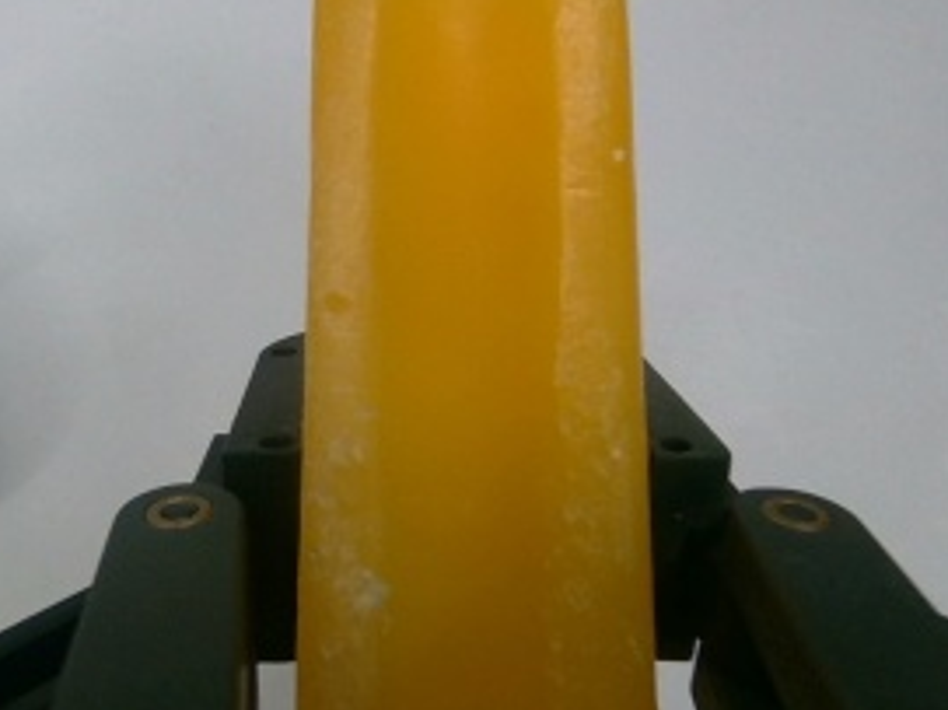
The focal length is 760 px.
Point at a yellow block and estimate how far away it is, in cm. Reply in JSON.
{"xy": [474, 592], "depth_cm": 7.1}
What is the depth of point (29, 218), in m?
0.212
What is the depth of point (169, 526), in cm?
7.5
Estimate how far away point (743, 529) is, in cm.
7.5
